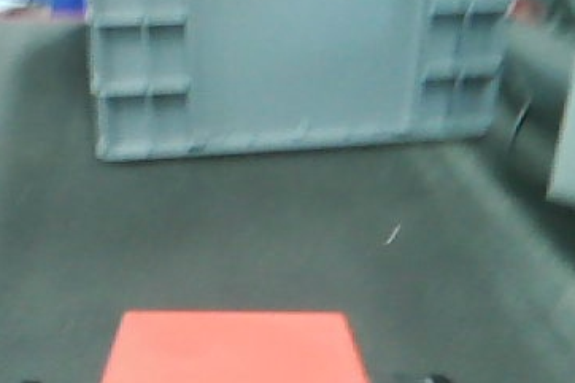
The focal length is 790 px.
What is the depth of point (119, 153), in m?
0.755
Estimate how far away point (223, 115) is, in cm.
76.3
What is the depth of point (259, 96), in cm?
76.0
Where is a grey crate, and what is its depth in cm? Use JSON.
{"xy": [264, 27], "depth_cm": 73.4}
